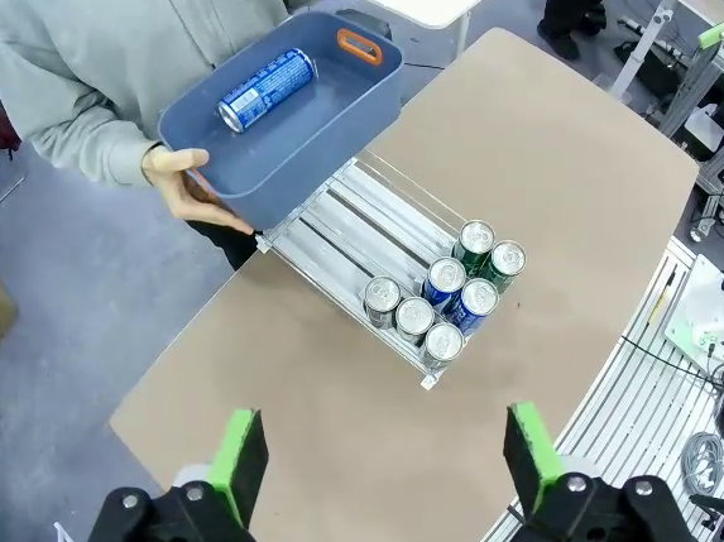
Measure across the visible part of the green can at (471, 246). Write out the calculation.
Physical size ≈ 4.8 cm
Endpoints: (457, 240), (488, 254)
Size in pixels = sqrt((488 - 457)^2 + (254 - 240)^2) = 34 px
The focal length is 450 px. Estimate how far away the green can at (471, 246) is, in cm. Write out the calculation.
Depth = focal length * physical size / size in pixels = 450 * 4.8 / 34 = 63.5 cm
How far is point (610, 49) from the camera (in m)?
2.179
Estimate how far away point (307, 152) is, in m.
0.478
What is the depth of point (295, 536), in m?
0.620
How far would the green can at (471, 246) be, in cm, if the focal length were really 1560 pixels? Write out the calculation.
Depth = focal length * physical size / size in pixels = 1560 * 4.8 / 34 = 220.2 cm
